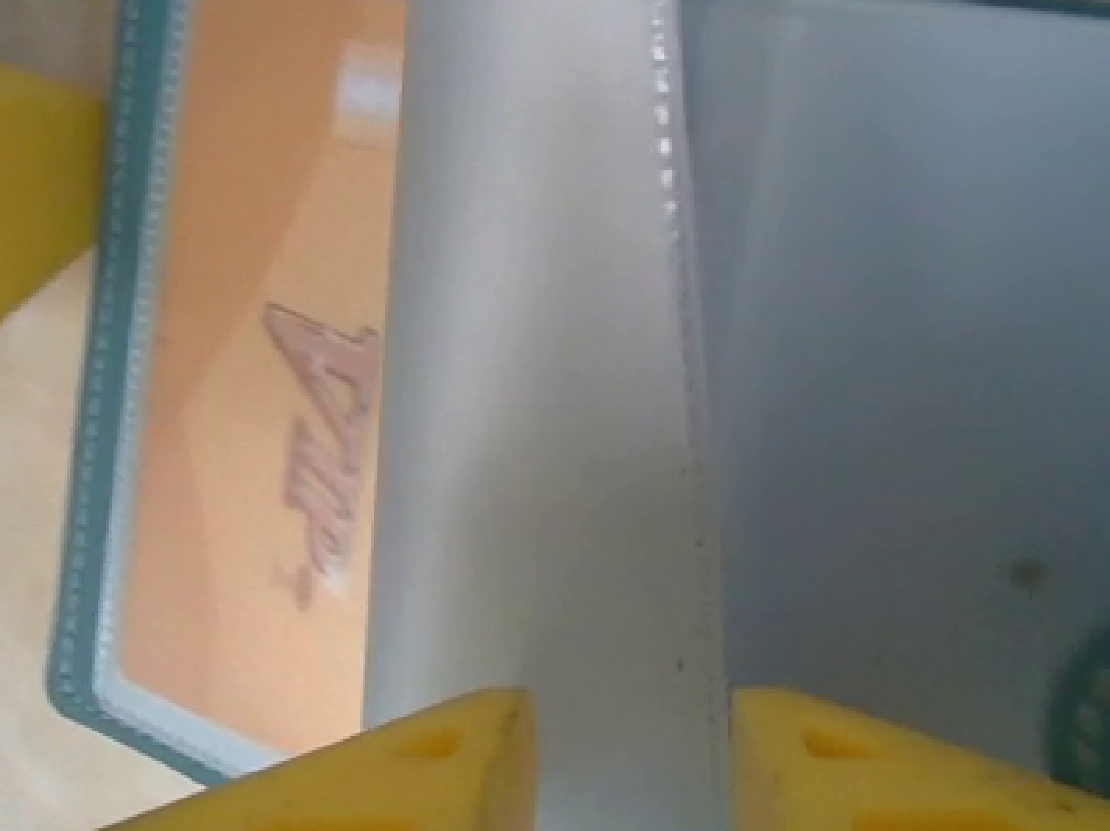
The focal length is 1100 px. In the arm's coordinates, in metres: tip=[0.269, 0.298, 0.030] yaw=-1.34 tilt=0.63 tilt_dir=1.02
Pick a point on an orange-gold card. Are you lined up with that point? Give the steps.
Orange-gold card: pixel (227, 637)
Going straight down, the gripper lands at: (684, 702)
Error right in the picture ≈ -0.061 m
Error up in the picture ≈ -0.003 m
Picture right, in the arm's axes = (cos(yaw), sin(yaw)) = (cos(-1.34), sin(-1.34)) = (0.229, -0.973)
Picture up, in the arm's axes = (-sin(yaw), cos(yaw)) = (0.973, 0.229)
Move = error right × picture right + error up × picture up = -0.061 × (0.229, -0.973) + (-0.003) × (0.973, 0.229) = (-0.017, 0.059) m
Goal = tip + move = (0.269, 0.298) + (-0.017, 0.059) = (0.252, 0.357) m
Distance to move = √((-0.017)² + 0.059²) = 0.061 m
Lined up (within 0.02 m)? 0.061 ≥ 0.02, so no
